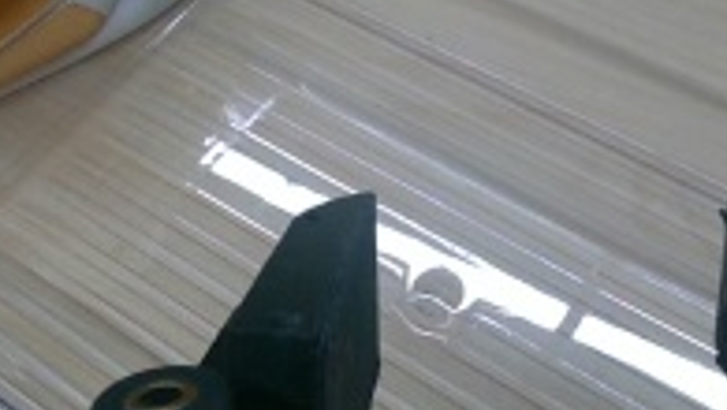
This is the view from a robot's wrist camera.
From where this photo was taken, how far away is the point at <255, 344>?
Answer:
~0.075 meters
Is the gap between the camera and the point at <646, 9> smaller than 0.4 meters? Write 1 for yes and 0 for no.
Answer:
1
Tell me how far into the scene the point at <590, 65> sits, measured from the camera.
Answer:
~0.252 meters
Does the point at <233, 158> sit beyond the 0.54 meters mark from the camera? Write 1 for yes and 0 for no.
Answer:
0
Length of the straight line joining the point at <255, 344> and the point at <95, 46>?
Answer:
~0.220 meters
In this picture, how far from the camera is the point at <95, 46>?
Answer:
~0.271 meters
Answer this for the image: the point at <87, 206> closer to the camera than the point at <643, 281>? Write 1 for yes and 0 for no.
Answer:
0
